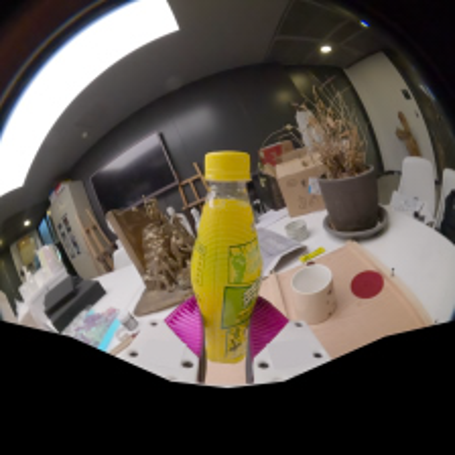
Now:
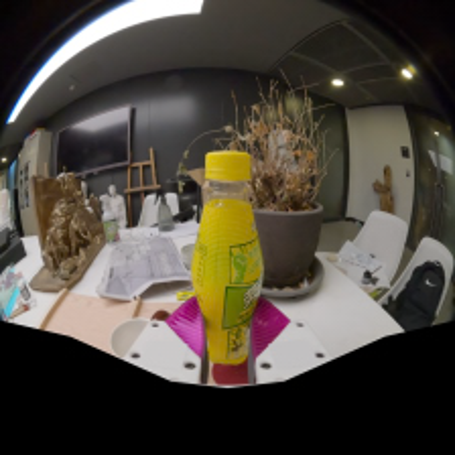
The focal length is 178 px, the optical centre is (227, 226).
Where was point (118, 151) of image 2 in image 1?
[163, 175]
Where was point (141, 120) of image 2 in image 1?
[173, 141]
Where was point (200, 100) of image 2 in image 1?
[219, 106]
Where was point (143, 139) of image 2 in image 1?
[182, 157]
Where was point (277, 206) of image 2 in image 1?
[346, 173]
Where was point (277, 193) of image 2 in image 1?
[344, 165]
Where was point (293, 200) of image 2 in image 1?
[356, 166]
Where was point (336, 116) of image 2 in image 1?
[340, 80]
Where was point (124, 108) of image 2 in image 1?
[152, 135]
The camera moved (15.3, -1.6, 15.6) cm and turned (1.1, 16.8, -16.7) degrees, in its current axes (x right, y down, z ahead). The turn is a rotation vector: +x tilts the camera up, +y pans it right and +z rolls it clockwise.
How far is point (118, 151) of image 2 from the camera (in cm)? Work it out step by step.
In image 1: (163, 175)
Lens distortion: too large to triangulate
Depth ≈ 189.3 cm
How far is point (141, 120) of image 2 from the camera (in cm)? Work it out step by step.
In image 1: (173, 141)
Lens distortion: too large to triangulate
Depth ≈ 190.1 cm
